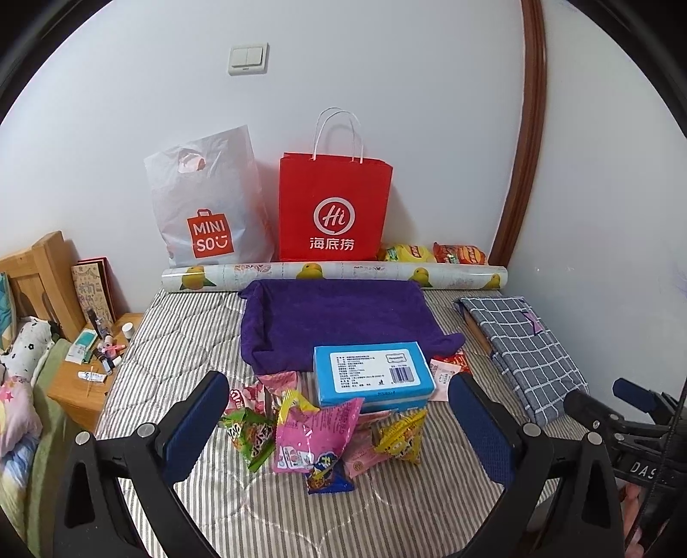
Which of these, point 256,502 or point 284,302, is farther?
point 284,302

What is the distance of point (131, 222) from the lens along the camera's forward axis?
536 millimetres

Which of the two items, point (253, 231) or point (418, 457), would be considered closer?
point (418, 457)

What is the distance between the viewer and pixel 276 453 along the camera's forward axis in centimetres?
25.9

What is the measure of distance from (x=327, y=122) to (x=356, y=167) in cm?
16.5

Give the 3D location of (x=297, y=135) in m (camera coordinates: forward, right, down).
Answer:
(0.516, -0.095, -0.373)

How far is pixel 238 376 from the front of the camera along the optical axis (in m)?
0.370

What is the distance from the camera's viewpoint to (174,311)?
0.463m

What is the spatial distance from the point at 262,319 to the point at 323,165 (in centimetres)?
30.8

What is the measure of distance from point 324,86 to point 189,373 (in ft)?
2.087

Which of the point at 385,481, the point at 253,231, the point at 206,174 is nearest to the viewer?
the point at 385,481

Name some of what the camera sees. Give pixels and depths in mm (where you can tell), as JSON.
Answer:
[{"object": "red paper bag", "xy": [332, 210], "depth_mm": 515}, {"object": "purple towel", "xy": [339, 324], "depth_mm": 487}, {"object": "pink packet", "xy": [315, 434], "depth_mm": 241}, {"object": "white Miniso bag", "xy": [206, 210], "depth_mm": 440}, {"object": "printed paper roll", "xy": [334, 272], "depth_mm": 543}, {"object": "cluttered wooden nightstand", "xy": [86, 387]}]

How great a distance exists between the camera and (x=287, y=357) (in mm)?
369

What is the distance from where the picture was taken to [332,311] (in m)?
0.516

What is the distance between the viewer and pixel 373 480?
0.860ft

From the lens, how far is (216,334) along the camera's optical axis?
43.4cm

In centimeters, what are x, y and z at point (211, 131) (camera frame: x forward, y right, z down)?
(46.6, -29.3, -38.6)

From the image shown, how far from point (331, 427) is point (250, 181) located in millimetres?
449
